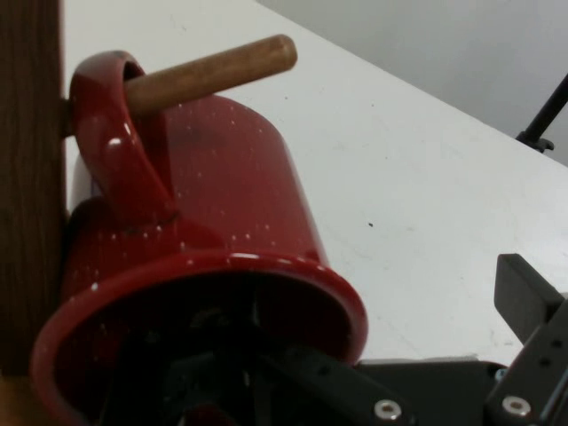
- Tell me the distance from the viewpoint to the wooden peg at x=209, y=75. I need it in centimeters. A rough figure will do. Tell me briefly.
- In camera coordinates, the wooden peg at x=209, y=75 has a depth of 14 centimeters.
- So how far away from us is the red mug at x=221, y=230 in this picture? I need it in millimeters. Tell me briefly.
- In this image, the depth of the red mug at x=221, y=230 is roughly 141 millimeters.
